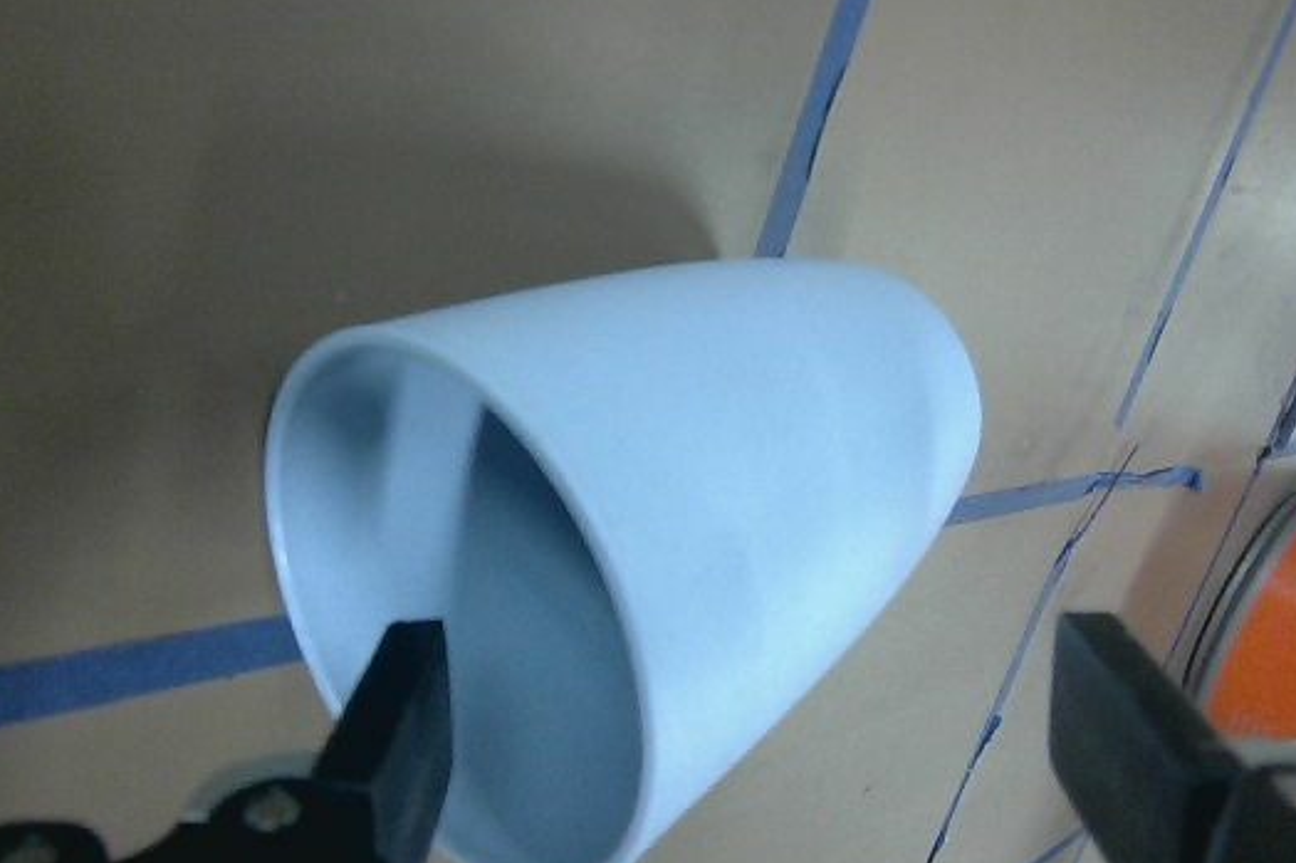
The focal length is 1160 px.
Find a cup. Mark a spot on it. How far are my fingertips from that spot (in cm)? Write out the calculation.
Where the fingertips would meet: at (751, 649), depth ≈ 15.9 cm
Cup: at (656, 485), depth ≈ 13.5 cm
Forward = object depth − fingertip depth = 13.5 − 15.9 = -2.4 cm
Right of the fingertips ≈ -1.3 cm
Down from the fingertips ≈ -2.5 cm
Total distance = √(forward² + right² + down²) = √((-2.4)² + (-1.3)² + (-2.5)²) = 3.7 cm
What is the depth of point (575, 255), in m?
0.201
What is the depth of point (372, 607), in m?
0.182
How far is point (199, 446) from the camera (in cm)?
16.4
